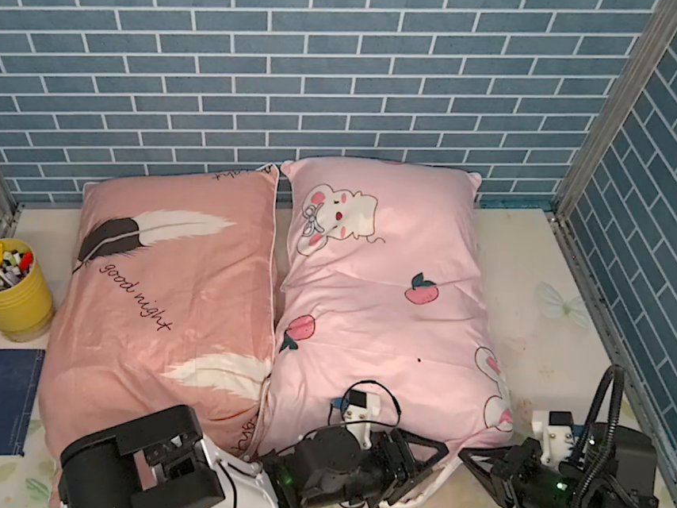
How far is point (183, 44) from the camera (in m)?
0.990
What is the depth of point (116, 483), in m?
0.491
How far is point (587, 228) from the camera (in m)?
1.200
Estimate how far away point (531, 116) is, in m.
1.103
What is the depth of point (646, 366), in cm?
101.6
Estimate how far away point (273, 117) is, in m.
1.105
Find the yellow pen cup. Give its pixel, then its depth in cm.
(4, 275), 94.5 cm
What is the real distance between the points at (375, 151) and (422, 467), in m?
0.652
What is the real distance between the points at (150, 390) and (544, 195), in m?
0.929
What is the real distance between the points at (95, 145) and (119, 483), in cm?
80.8
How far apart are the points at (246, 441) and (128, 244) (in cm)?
41.9
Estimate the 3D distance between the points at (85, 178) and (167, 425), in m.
0.812
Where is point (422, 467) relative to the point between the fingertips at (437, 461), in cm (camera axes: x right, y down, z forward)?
-3.8, -1.3, -6.1
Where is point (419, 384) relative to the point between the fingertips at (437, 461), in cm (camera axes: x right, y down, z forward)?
-1.1, -9.3, 5.1
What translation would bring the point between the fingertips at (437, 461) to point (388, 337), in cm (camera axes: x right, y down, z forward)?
-4.8, -15.5, 9.2
